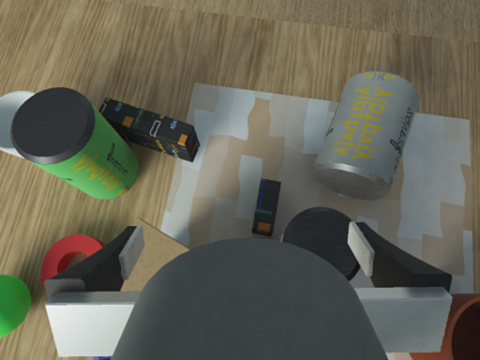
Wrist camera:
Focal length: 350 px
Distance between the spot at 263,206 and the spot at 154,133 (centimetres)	12.8 centimetres
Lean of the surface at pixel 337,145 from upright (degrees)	45 deg
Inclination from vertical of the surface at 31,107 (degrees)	90 deg
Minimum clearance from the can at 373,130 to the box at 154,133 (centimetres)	12.4 centimetres
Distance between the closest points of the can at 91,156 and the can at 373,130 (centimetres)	18.4 centimetres
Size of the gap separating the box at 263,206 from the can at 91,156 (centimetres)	13.3 centimetres
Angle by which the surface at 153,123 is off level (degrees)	0 deg
